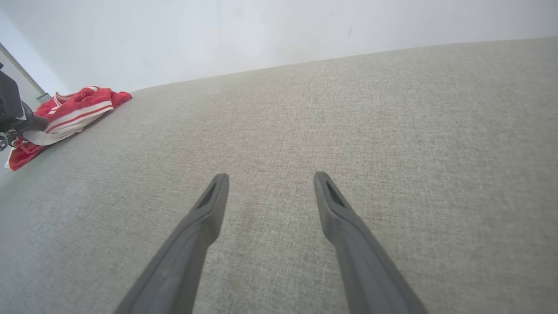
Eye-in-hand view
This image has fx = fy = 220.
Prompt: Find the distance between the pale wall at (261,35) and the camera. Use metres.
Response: 0.481

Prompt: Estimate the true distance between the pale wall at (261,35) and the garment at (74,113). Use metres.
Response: 0.395

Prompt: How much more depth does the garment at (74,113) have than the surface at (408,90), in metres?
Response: 0.155

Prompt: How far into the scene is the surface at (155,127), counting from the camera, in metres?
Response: 0.250

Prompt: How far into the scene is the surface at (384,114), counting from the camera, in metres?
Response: 0.160

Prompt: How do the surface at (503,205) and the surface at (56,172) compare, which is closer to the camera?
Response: surface at (503,205)

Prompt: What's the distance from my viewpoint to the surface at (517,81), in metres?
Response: 0.149

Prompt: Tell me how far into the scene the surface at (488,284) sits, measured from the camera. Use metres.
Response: 0.077

